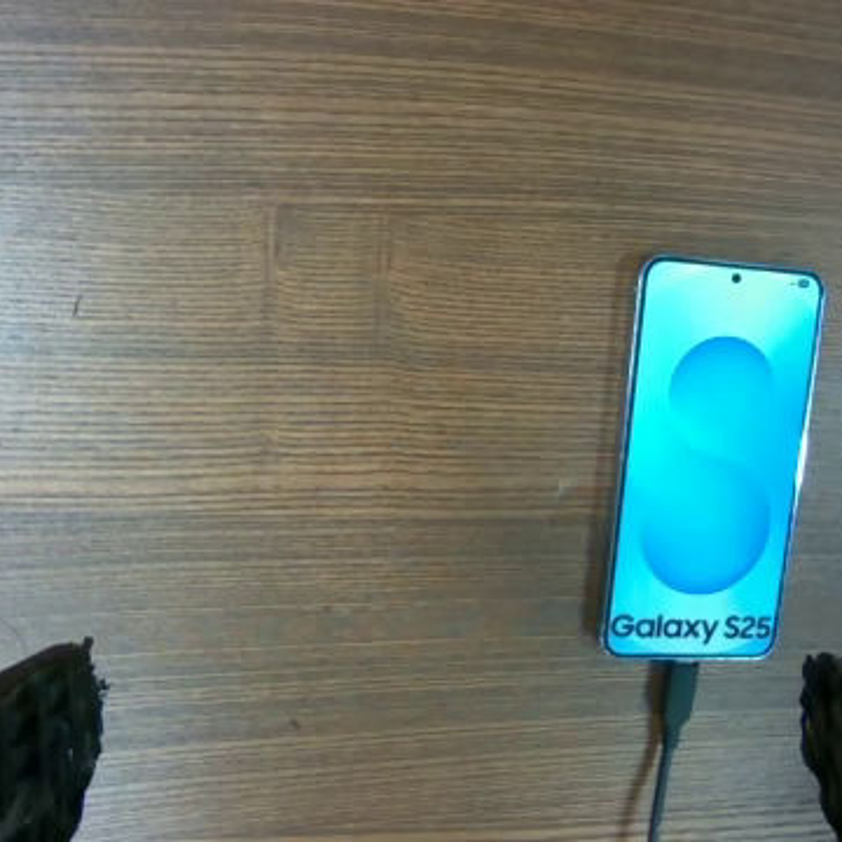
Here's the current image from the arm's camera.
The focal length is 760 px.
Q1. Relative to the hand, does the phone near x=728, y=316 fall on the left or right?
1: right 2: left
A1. 1: right

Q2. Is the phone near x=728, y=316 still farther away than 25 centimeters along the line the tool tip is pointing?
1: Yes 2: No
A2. 2: No

